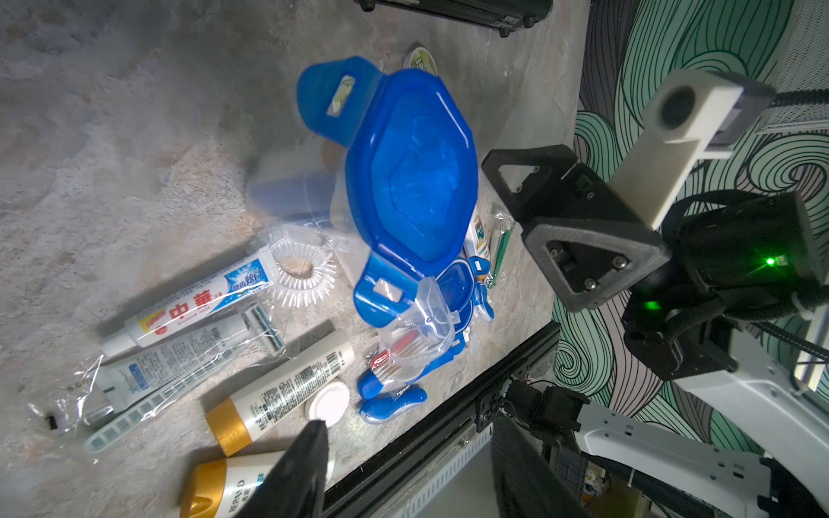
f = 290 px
(1) Please say whether the lid at pixel (119, 342) lies to the right of the robot's hand. Yes or no?
Solution: no
(2) How far in front of the tool tip does the lid at pixel (119, 342) sit along the tool axis, ignoring sideways offset (centimeters)? Roughly is fine.
Solution: about 8 cm
(3) Gripper needs to go left or right to reach the white bottle at pixel (251, 411)?
Solution: left
(4) How far ahead of the fingertips is the white bottle at pixel (251, 411), measured along the gripper's pointing direction (centimeters)? Roughly is fine.
Solution: about 9 cm
